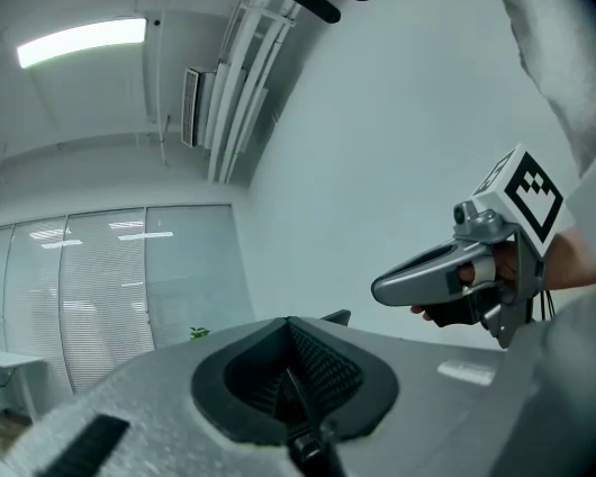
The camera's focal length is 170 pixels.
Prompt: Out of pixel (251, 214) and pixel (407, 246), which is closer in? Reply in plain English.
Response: That would be pixel (407, 246).

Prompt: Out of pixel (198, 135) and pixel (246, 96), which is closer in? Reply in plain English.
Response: That would be pixel (246, 96).

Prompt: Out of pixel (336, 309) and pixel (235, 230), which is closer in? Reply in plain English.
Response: That would be pixel (336, 309).

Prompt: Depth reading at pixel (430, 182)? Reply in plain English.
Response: Pixel (430, 182) sits about 0.59 m away.

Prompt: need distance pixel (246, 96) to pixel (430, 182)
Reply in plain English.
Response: approx 1.60 m

